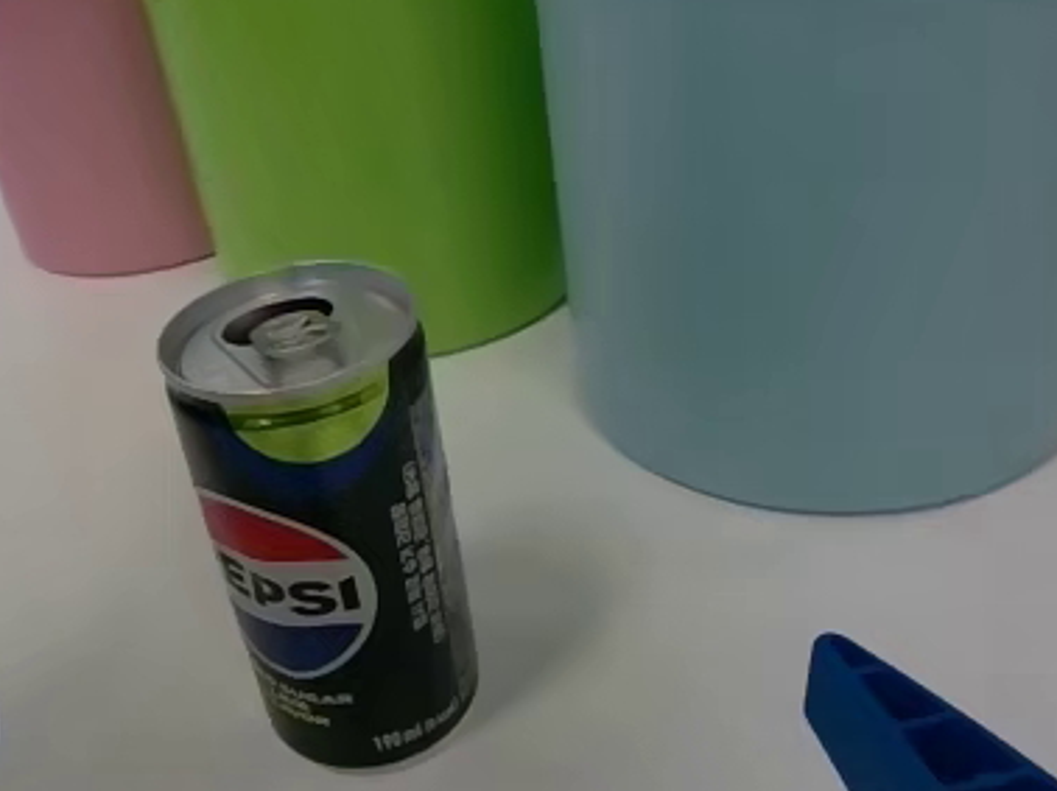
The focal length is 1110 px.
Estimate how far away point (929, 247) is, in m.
0.260
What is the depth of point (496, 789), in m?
0.240
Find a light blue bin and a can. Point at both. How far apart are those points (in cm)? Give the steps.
Light blue bin: pixel (812, 26), depth ≈ 23.8 cm
Can: pixel (320, 504), depth ≈ 20.8 cm
Offset in the image plane ≈ 14.5 cm
Depth offset = 23.8 − 20.8 = 3.0 cm
Distance = √(offset in the image plane² + depth offset²) = √(14.5² + 3.0²) = 14.8 cm
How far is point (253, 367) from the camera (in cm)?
20.8
